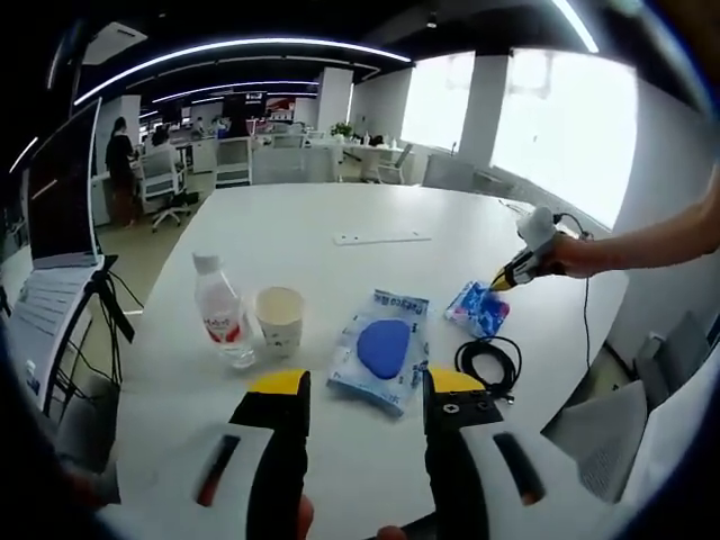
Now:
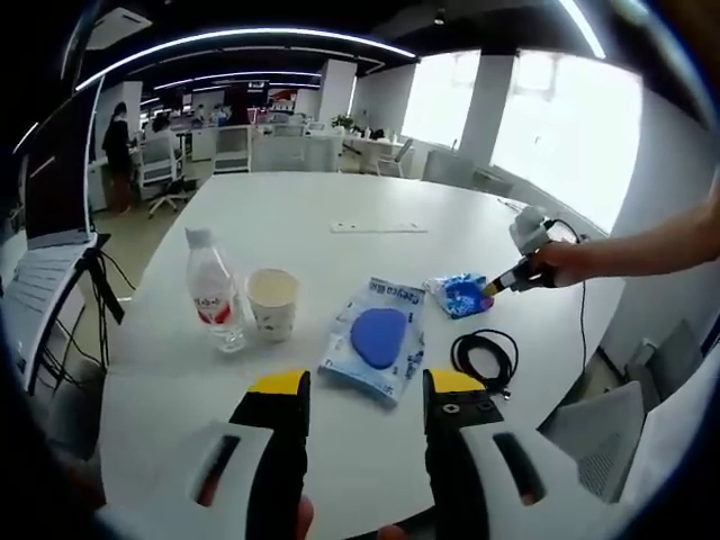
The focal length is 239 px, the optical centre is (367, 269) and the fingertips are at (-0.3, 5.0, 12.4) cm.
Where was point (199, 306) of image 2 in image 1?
[210, 327]
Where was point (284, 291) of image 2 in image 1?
[291, 310]
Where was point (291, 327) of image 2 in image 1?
[299, 342]
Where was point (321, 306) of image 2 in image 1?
[327, 320]
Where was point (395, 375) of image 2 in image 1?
[401, 384]
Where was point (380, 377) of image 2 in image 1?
[386, 388]
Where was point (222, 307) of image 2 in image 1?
[231, 327]
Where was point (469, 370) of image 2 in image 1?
[472, 375]
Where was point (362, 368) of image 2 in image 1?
[369, 379]
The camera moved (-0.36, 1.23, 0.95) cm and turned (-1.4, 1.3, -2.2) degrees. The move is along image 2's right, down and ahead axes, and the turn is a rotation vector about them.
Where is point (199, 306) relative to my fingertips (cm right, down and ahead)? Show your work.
Same point in image 1: (210, 327)
Lens distortion: too large to triangulate
Estimated depth ≈ 20.7 cm
Right of the camera ≈ -17.9 cm
Down from the camera ≈ 3.9 cm
From the fingertips = (right, down, depth) − fingertips = (-17.9, 3.9, 20.7) − (-0.3, 5.0, 12.4) = (-17.6, -1.1, 8.3) cm
Between the fingers? no
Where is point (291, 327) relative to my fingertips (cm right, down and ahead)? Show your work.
Same point in image 1: (299, 342)
Lens distortion: small
Without the rotation = (299, 342) rotated by (1.4, -1.3, 2.2) degrees = (291, 333)
Disparity in y = 333 − 327 = 6 px, too small to triangulate
Estimated depth ≈ 30.8 cm
Right of the camera ≈ -10.3 cm
Down from the camera ≈ 7.9 cm
From the fingertips = (right, down, depth) − fingertips = (-10.3, 7.9, 30.8) − (-0.3, 5.0, 12.4) = (-10.0, 2.9, 18.4) cm
Between the fingers? no
